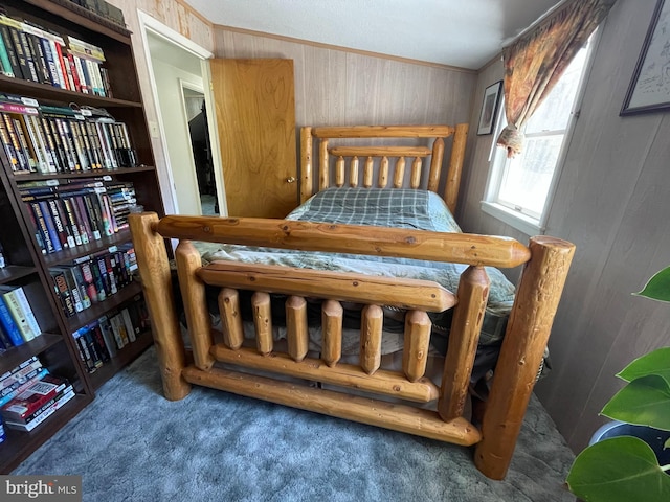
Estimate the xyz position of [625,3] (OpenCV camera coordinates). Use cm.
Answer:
(113, -97, 108)

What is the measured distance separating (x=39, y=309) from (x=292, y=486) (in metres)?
1.28

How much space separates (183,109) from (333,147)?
266cm

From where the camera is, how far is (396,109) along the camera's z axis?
2.61 metres

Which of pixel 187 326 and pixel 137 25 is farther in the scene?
pixel 137 25

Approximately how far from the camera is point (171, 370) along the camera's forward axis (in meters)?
1.31

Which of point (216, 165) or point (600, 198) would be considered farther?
point (216, 165)

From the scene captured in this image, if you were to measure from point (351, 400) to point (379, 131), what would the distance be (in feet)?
7.19

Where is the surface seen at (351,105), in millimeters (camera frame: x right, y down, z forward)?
(156, -1400, 2646)

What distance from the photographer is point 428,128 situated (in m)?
2.43

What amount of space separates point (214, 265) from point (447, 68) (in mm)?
2634

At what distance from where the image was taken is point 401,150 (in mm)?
2547

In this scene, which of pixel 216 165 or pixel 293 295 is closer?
pixel 293 295

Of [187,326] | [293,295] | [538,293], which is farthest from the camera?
[187,326]

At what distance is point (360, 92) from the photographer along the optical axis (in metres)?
2.61

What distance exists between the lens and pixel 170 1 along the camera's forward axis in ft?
6.83

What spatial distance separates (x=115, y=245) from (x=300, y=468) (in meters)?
1.42

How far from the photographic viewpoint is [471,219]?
246 centimetres

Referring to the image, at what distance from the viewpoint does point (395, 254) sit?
2.77 feet

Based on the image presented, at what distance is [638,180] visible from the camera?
3.21ft

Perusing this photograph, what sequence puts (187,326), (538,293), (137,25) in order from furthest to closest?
1. (137,25)
2. (187,326)
3. (538,293)

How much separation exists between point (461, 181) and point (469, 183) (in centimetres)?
14

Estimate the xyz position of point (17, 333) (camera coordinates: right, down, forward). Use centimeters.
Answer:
(-130, 34, 113)
